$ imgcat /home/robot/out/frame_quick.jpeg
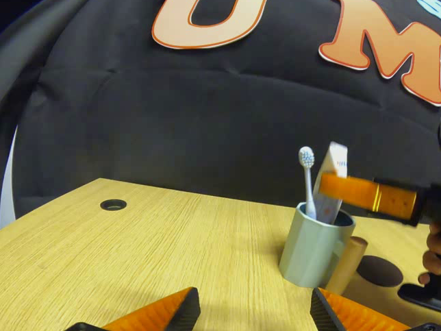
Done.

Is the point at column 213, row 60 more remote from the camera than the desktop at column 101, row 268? yep
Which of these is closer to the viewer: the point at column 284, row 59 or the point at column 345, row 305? the point at column 345, row 305
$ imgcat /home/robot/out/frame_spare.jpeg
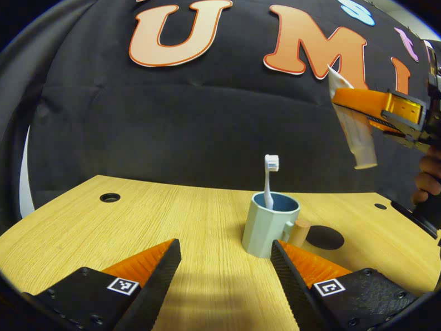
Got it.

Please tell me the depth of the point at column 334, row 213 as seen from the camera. approx. 40.3 cm
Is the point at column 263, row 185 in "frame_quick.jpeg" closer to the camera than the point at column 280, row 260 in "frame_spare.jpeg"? nope
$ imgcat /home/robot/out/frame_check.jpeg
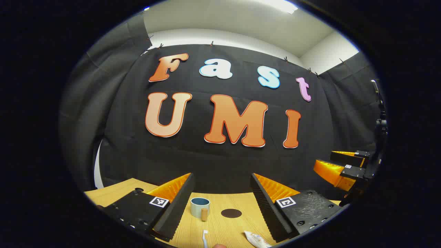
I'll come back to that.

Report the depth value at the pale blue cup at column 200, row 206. approx. 31.5 cm
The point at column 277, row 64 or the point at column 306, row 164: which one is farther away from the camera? the point at column 277, row 64
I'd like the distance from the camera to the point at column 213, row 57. approx. 68.8 cm
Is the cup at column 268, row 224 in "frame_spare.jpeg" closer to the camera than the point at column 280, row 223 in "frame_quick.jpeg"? yep
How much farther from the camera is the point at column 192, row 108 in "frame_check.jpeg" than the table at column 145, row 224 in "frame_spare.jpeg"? 29.8 cm
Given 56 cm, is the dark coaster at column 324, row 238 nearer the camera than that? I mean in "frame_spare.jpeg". yep
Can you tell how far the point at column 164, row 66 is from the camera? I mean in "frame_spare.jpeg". approx. 40.4 cm
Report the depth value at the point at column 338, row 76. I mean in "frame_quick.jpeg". approx. 39.3 cm
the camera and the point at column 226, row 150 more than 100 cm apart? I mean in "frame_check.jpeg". nope
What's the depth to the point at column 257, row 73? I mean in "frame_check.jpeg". approx. 68.2 cm
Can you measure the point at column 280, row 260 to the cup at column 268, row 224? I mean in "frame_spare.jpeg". approx. 13.4 cm
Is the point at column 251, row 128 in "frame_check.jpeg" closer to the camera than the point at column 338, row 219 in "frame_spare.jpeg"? nope
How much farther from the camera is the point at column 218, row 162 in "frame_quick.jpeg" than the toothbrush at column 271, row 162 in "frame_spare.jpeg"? 31.1 cm
